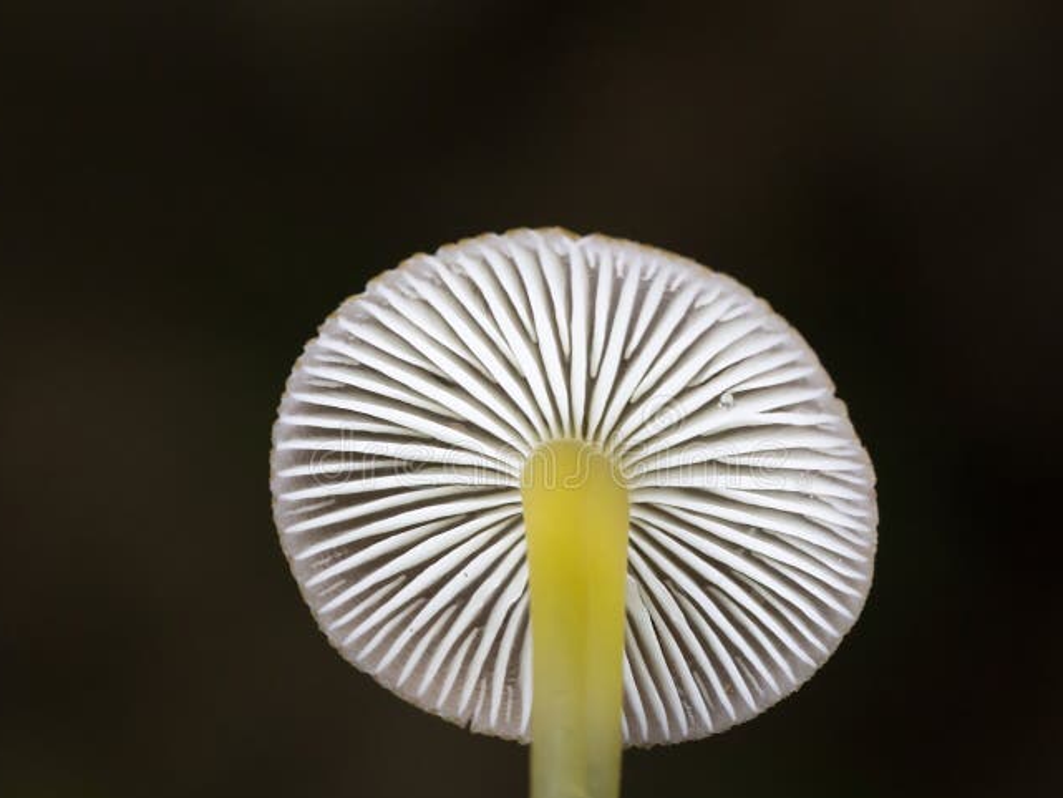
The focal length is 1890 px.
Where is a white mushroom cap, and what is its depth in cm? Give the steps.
Position in the image: (609, 384)
Opposite edges: (276, 423), (873, 538)
Span in pixels = sqrt((873 - 276)^2 + (538 - 423)^2) = 608 px
Actual span: about 2.1 cm
Distance = focal length * actual span / span in pixels = 1890 * 2.1 / 608 = 6.5 cm
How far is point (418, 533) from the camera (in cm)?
6.9
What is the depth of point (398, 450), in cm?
6.6
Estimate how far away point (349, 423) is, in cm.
6.5
